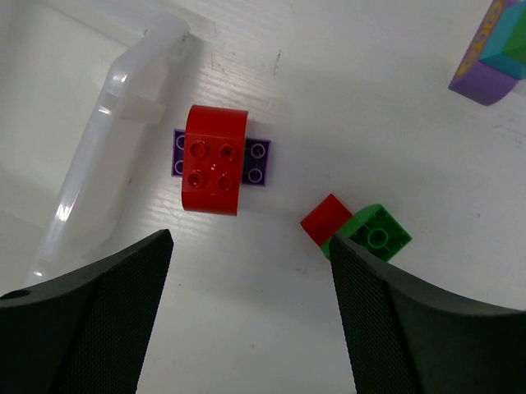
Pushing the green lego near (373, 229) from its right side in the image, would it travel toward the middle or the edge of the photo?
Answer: the middle
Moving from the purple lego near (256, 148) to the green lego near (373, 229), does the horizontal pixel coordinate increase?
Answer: yes
